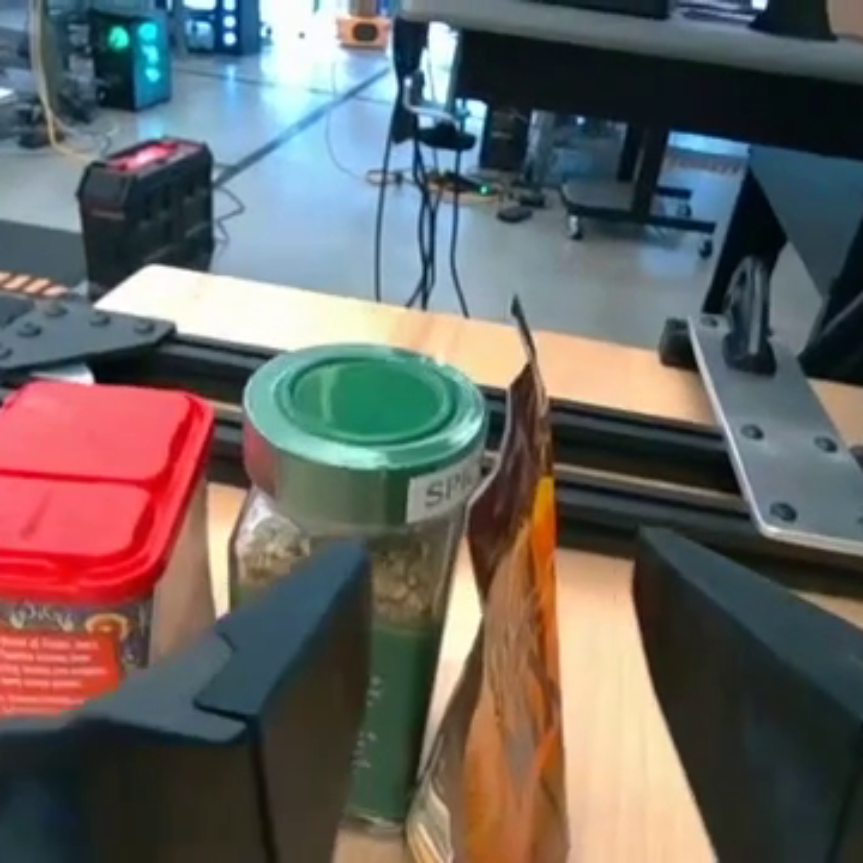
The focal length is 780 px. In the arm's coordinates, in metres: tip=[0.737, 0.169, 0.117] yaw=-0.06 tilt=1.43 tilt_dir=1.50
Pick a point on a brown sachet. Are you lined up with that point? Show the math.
Brown sachet: pixel (507, 816)
Going straight down, the gripper lands at: (480, 708)
Gap right in the image ≈ 0.006 m
Gap up in the image ≈ -0.003 m
Image right, in the arm's axes = (cos(yaw), sin(yaw)) = (cos(-0.06), sin(-0.06)) = (0.998, -0.060)
Image up, in the arm's axes = (-sin(yaw), cos(yaw)) = (0.060, 0.998)
Move = gap right × image right + gap up × image up = 0.006 × (0.998, -0.060) + (-0.003) × (0.060, 0.998) = (0.006, -0.003) m
Goal = tip + move = (0.737, 0.169) + (0.006, -0.003) = (0.743, 0.166) m
Length of the move = √(0.006² + (-0.003)²) = 0.007 m
Lined up (within 0.02 m)? 0.007 < 0.02, so yes
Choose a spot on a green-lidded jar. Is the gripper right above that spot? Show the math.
Green-lidded jar: pixel (363, 415)
Going straight down, the gripper lands at: (480, 708)
Gap right in the image ≈ -0.023 m
Gap up in the image ≈ 0.038 m
Image right, in the arm's axes = (cos(yaw), sin(yaw)) = (cos(-0.06), sin(-0.06)) = (0.998, -0.060)
Image up, in the arm's axes = (-sin(yaw), cos(yaw)) = (0.060, 0.998)
Move = gap right × image right + gap up × image up = -0.023 × (0.998, -0.060) + 0.038 × (0.060, 0.998) = (-0.021, 0.039) m
Goal = tip + move = (0.737, 0.169) + (-0.021, 0.039) = (0.716, 0.208) m
Length of the move = √((-0.021)² + 0.039²) = 0.044 m
Lined up (within 0.02 m)? 0.044 ≥ 0.02, so no
